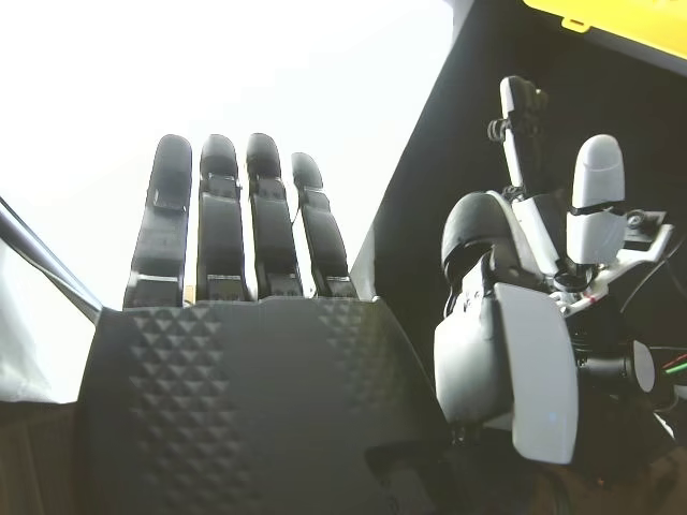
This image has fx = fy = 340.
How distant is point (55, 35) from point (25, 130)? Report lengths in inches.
3.7

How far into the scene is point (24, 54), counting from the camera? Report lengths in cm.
28.0

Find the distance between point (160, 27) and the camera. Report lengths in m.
0.322

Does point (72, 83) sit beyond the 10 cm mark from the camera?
yes

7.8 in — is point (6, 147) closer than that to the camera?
no

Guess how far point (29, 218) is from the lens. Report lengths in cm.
35.8

